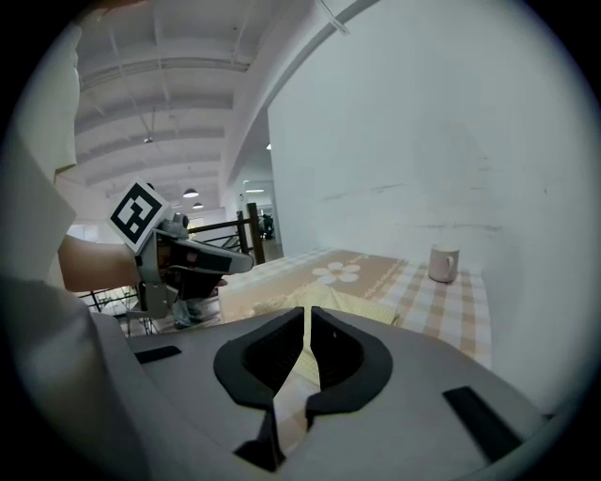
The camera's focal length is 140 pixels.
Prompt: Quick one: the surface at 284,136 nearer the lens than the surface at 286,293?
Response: no

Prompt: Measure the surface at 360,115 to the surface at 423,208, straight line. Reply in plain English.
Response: 18.2 in

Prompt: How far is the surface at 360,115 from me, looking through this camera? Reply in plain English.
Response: The surface at 360,115 sits about 18.5 in away.

